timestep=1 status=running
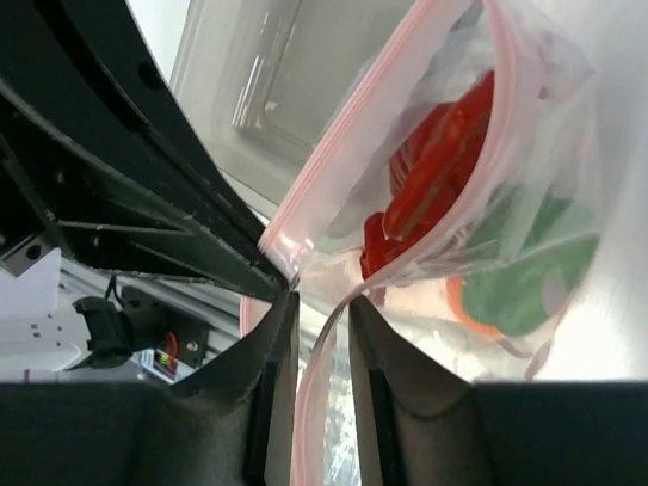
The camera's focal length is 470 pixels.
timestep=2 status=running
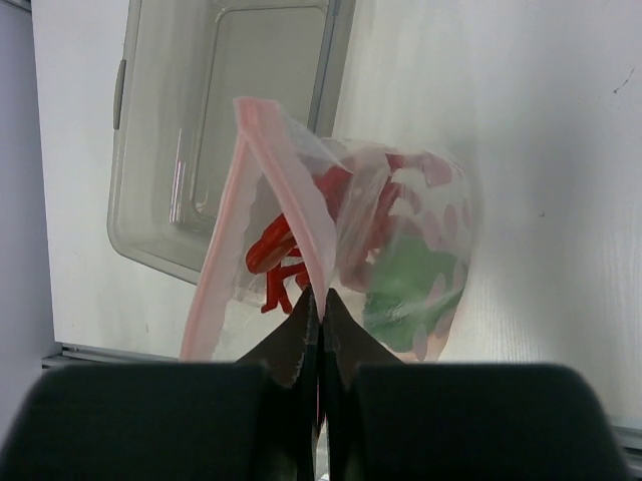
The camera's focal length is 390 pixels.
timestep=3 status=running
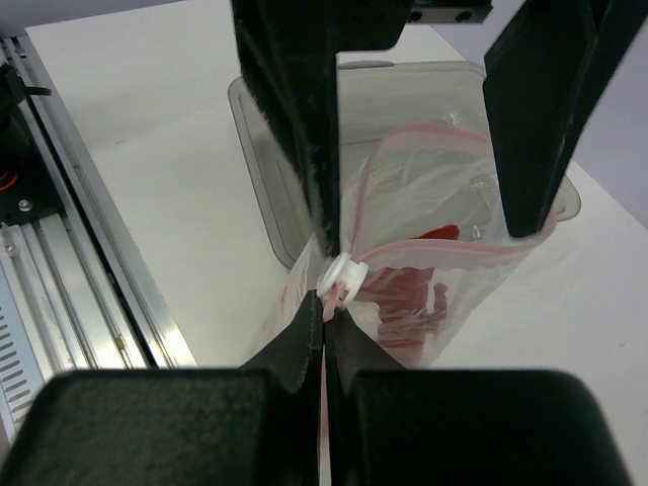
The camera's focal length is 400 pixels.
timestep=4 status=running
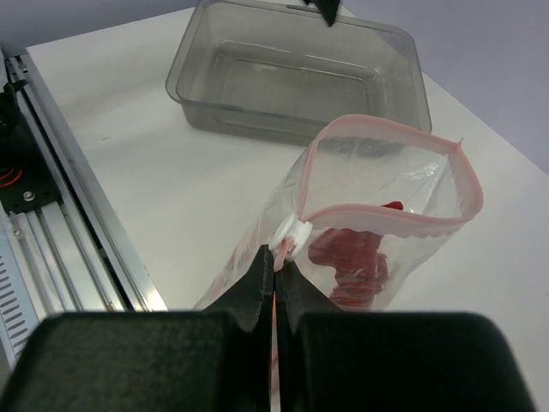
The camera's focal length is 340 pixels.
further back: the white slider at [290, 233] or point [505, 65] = point [505, 65]
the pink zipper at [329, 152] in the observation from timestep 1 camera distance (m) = 0.150
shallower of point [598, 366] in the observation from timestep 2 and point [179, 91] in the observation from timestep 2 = point [598, 366] in the observation from timestep 2
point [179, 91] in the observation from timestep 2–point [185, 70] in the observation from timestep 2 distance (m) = 0.031
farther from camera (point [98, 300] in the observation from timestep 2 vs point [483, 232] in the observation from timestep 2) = point [98, 300] in the observation from timestep 2
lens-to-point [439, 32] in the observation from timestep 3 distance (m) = 0.827
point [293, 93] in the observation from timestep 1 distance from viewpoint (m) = 0.539
